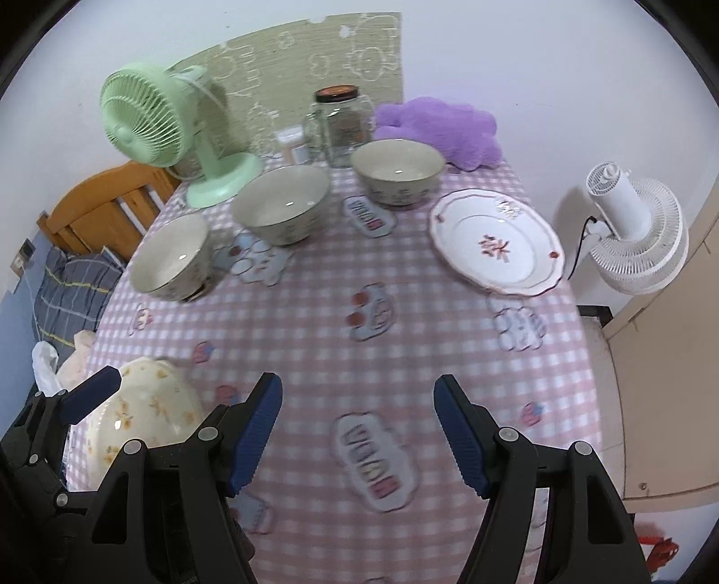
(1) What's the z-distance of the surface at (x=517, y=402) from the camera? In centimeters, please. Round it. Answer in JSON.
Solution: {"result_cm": 22}
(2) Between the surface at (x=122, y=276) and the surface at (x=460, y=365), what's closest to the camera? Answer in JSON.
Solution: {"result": "surface at (x=460, y=365)"}
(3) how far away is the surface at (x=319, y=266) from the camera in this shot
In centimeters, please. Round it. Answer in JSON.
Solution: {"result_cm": 33}
